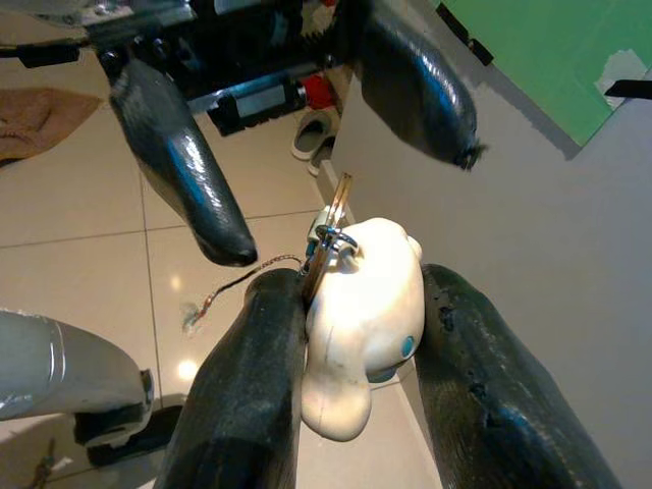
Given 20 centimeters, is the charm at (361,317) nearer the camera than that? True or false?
true
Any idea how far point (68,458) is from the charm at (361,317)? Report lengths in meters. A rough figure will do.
approximately 0.93 meters
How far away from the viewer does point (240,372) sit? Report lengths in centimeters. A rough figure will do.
approximately 6 centimeters
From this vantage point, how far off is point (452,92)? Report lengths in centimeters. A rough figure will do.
approximately 11 centimeters
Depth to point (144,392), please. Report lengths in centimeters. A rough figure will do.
approximately 54 centimeters
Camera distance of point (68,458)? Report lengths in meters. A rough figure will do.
approximately 0.76 meters
